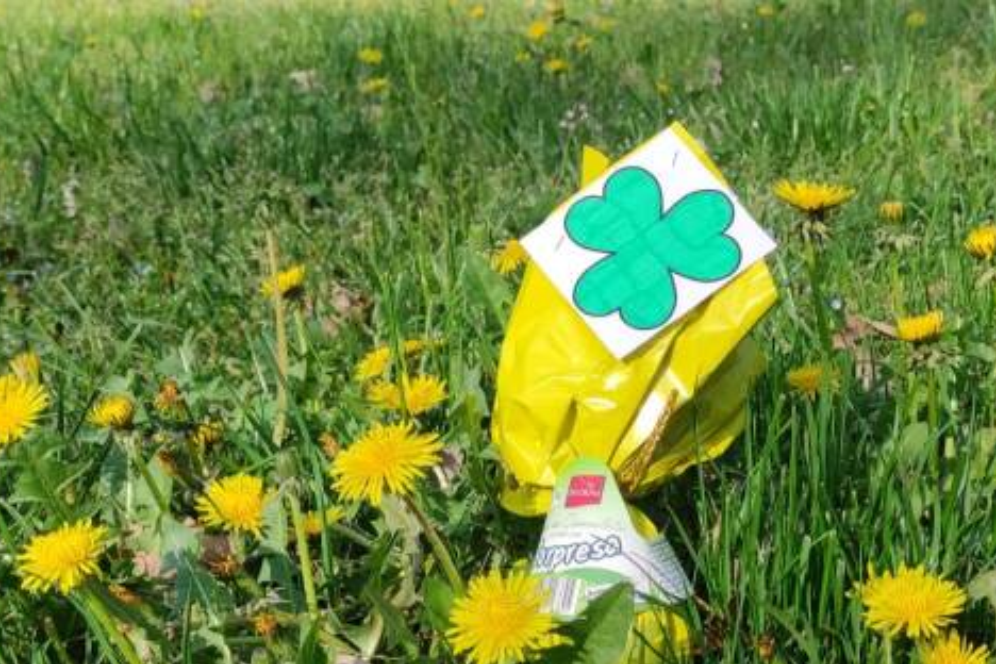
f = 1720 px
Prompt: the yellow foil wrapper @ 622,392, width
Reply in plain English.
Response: 11.2 cm

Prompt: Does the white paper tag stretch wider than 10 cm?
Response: no

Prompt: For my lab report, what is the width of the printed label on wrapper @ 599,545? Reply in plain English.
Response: Close to 5.0 cm.

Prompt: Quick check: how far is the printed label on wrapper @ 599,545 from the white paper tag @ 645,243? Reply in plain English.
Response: Close to 11.1 cm.

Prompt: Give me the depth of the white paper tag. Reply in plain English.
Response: It's roughly 60.9 cm from the lens.

